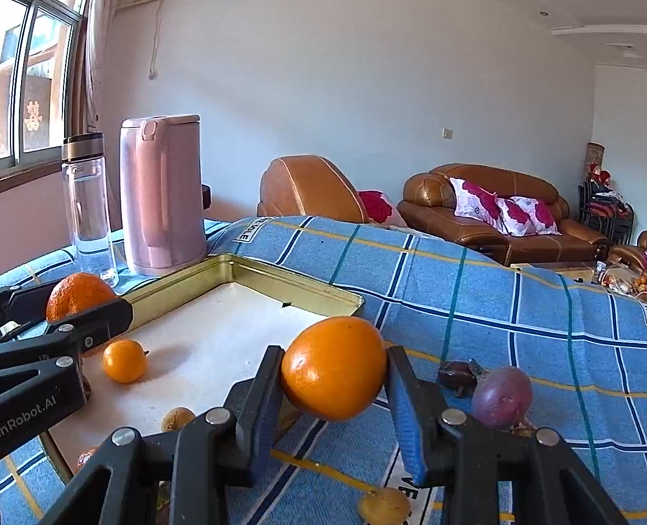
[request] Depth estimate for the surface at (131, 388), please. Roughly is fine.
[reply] roughly 22 centimetres
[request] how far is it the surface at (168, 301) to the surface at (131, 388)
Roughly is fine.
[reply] roughly 12 centimetres
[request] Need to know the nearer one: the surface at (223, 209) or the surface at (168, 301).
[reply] the surface at (168, 301)
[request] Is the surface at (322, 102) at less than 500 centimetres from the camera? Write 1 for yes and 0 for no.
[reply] 1
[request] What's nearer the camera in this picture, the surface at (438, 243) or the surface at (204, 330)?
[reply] the surface at (204, 330)
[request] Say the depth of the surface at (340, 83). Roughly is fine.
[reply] roughly 228 centimetres
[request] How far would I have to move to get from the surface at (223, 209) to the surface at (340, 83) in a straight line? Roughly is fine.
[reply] roughly 137 centimetres
